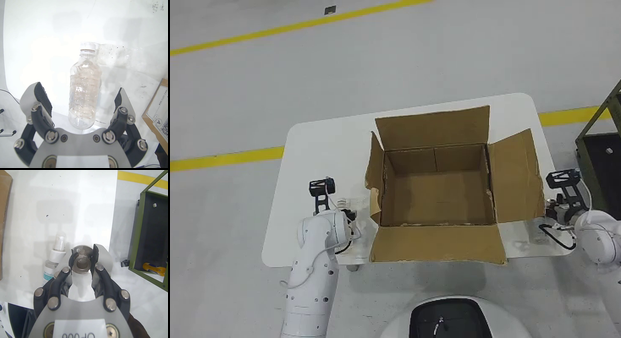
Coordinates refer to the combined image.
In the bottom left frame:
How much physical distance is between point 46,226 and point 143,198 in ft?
2.57

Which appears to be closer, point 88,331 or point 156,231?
point 88,331

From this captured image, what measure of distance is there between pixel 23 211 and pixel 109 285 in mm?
203

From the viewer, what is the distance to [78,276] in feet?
0.52

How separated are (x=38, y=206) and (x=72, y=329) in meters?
0.19

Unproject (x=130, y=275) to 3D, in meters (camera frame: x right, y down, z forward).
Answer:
(0.487, 0.221, 0.790)

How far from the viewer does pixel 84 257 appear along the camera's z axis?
11.5 centimetres

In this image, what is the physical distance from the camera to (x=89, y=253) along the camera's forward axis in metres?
0.12

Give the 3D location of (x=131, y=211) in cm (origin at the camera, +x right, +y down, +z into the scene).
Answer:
(46.9, -42.2, 70.6)

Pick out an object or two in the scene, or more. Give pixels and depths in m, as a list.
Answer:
- spray bottle (55, 259): 0.142 m
- metal flange (82, 264): 0.119 m

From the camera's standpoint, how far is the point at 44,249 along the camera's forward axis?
15.4 centimetres

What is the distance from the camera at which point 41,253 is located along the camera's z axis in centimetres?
15.5

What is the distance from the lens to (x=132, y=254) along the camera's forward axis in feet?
2.12

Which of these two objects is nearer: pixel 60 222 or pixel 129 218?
pixel 60 222

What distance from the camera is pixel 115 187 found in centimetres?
13.3

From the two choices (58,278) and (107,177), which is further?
(107,177)

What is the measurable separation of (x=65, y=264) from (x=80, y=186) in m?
0.15

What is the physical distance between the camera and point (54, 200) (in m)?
0.14
